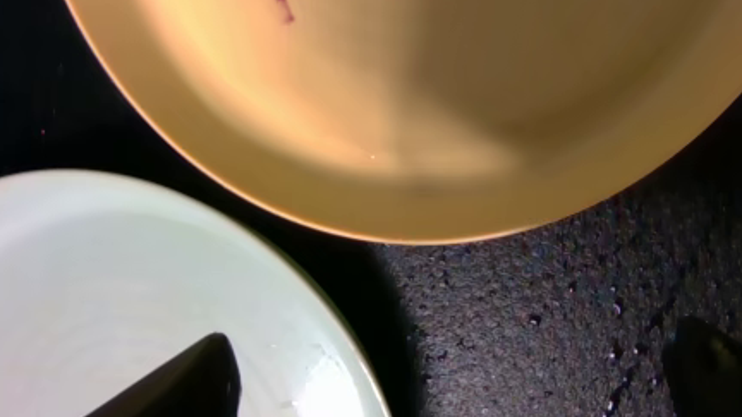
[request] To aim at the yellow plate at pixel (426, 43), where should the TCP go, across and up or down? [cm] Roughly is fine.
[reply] left: 0 centimetres, up: 4 centimetres
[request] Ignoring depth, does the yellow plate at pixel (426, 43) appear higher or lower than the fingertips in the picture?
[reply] higher
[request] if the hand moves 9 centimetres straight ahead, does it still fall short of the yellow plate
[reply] no
